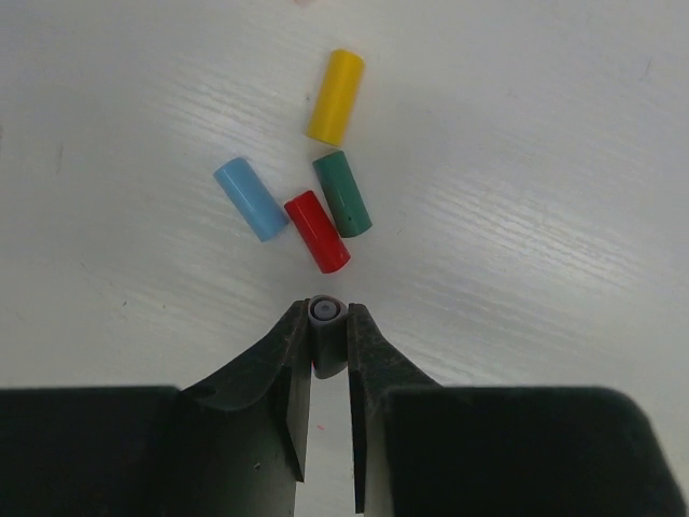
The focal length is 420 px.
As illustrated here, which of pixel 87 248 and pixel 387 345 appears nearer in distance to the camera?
pixel 387 345

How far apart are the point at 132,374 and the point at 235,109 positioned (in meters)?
0.12

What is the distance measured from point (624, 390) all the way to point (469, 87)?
146mm

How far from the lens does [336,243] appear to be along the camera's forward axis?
0.16 metres

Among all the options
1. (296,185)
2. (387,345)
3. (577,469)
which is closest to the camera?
(577,469)

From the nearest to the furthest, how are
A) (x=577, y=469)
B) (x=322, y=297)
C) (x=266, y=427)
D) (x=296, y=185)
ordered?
(x=577, y=469)
(x=266, y=427)
(x=322, y=297)
(x=296, y=185)

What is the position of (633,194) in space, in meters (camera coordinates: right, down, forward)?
(0.111, -0.027, 0.162)

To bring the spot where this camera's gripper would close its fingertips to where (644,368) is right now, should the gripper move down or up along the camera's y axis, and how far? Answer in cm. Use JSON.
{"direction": "down", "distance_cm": 2.9}

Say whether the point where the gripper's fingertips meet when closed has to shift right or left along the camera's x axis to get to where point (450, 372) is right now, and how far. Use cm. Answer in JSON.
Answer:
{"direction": "right", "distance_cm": 5.0}

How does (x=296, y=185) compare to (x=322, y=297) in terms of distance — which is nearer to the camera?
(x=322, y=297)

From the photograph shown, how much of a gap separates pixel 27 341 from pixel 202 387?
140mm

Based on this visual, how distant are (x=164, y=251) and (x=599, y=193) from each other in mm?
170

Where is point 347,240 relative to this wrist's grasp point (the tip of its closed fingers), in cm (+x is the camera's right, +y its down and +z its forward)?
(0.6, -2.5, 1.4)

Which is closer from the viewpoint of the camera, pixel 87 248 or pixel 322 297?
pixel 322 297

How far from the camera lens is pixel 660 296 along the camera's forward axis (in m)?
0.17

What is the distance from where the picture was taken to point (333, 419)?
7.19 inches

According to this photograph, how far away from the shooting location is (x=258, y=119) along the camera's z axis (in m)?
0.15

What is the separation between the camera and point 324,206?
160 millimetres

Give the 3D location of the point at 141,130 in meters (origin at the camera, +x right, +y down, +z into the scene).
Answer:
(-0.074, -0.048, 0.151)

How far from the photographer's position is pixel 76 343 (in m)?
0.17

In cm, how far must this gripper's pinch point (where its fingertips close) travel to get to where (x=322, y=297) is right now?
1.5

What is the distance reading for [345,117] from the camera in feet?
0.48

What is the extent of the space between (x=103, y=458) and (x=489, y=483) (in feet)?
0.09

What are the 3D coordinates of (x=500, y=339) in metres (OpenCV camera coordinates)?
(0.064, 0.031, 0.176)

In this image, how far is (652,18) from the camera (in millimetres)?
147

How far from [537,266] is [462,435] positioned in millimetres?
153

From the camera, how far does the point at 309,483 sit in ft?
0.62
